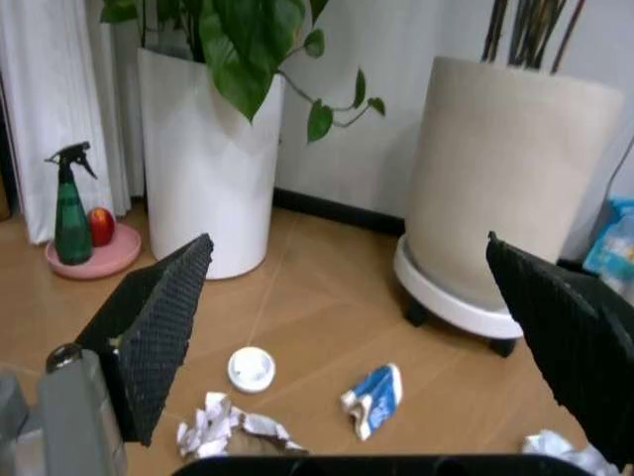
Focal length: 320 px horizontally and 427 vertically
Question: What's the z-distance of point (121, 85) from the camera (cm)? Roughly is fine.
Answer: It's 96 cm away.

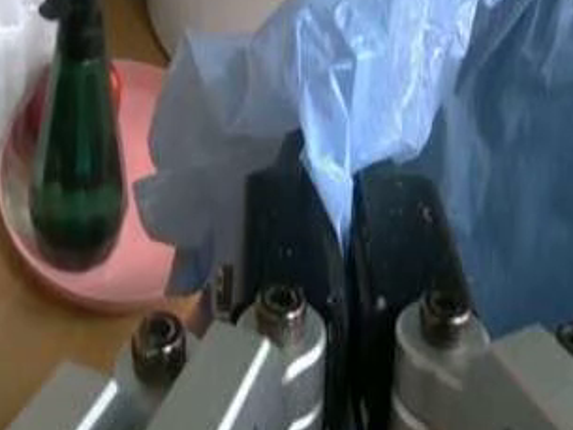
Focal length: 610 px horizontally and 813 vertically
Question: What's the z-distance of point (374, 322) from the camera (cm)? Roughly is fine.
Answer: It's 10 cm away.

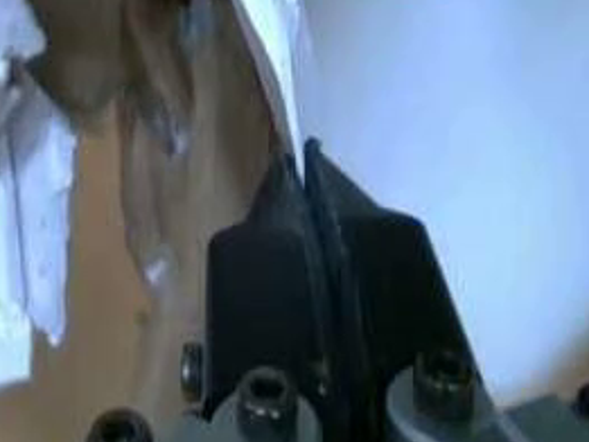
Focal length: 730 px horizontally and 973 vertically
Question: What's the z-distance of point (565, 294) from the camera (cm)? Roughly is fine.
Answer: It's 51 cm away.

